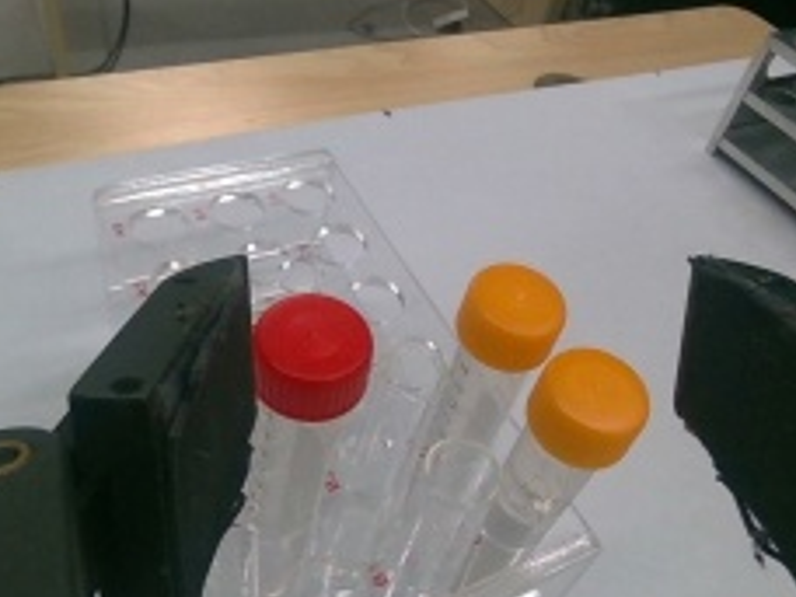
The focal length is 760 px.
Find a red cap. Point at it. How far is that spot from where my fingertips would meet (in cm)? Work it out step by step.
Where the fingertips would meet: pixel (458, 314), depth ≈ 11.2 cm
Red cap: pixel (312, 336), depth ≈ 12.8 cm
Ahead = object depth − fingertip depth = 12.8 − 11.2 = 1.6 cm
Right of the fingertips ≈ -2.3 cm
Down from the fingertips ≈ 0.4 cm
Total distance = √(ahead² + right² + down²) = √(1.6² + (-2.3)² + 0.4²) = 2.8 cm
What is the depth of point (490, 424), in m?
0.169
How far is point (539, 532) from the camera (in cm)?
16.7
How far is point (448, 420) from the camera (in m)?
0.176
